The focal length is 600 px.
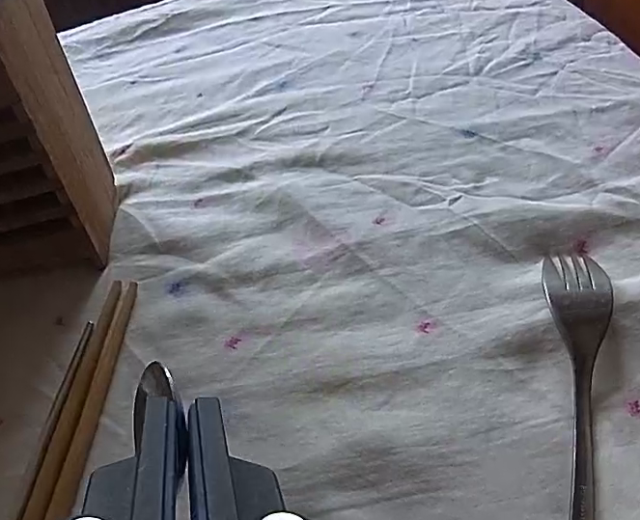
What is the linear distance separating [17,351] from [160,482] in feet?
0.611

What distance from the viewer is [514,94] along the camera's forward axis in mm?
327

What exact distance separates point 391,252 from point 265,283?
0.055m

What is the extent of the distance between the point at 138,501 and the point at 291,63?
355mm

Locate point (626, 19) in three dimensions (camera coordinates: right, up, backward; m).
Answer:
(0.278, 0.199, -0.437)

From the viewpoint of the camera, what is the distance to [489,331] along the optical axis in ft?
0.713

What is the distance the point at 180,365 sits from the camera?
22.8cm

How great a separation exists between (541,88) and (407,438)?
9.18 inches

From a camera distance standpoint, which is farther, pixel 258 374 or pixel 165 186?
pixel 165 186

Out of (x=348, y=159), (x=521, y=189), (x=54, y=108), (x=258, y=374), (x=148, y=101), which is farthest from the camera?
(x=148, y=101)

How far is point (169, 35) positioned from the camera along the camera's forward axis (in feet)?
1.575

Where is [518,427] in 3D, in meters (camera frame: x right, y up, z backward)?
(0.069, -0.055, -0.188)

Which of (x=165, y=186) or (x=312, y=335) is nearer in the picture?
(x=312, y=335)

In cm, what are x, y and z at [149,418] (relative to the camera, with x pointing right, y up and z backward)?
(-3.2, -3.1, -11.0)

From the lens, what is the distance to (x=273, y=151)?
1.054ft

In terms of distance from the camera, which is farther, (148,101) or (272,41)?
(272,41)

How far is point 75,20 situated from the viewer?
4.221 ft

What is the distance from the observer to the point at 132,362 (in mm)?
231

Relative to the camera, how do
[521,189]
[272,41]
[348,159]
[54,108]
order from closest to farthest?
1. [54,108]
2. [521,189]
3. [348,159]
4. [272,41]

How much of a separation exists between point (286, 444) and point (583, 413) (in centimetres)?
10.4

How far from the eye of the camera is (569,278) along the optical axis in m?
0.221

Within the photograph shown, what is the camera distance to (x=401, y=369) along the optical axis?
0.698 feet

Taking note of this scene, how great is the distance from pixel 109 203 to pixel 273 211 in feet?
0.291
